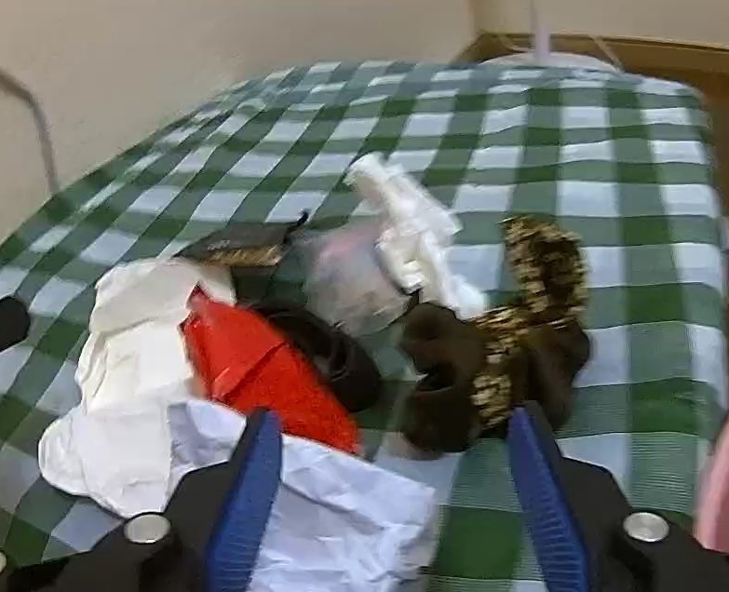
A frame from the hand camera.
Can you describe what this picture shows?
A gripper is held over a cloth-covered surface with a small pile of things on it, including crumpled white paper, a red item, a clear plastic bag and dark fabric pieces.
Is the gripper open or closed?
The gripper is open.
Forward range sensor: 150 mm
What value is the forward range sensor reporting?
150 mm
Please report the distance between the lens and the spot at pixel (410, 192). Give it in millimetres. Roughly is fine.
approximately 254 mm
how far is it the brown patterned cloth at (506, 349) to the spot at pixel (140, 287)
Give it in millimetres. Roughly is fine.
approximately 176 mm
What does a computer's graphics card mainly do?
It produces the images that are shown on the screen.
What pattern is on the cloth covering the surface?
A checked pattern
Farther one, the brown patterned cloth at (506, 349) or the spot at pixel (140, 287)?
the spot at pixel (140, 287)
Please report the distance between the lens and the spot at pixel (230, 136). Give it in millimetres. Roughly is fine.
approximately 463 mm
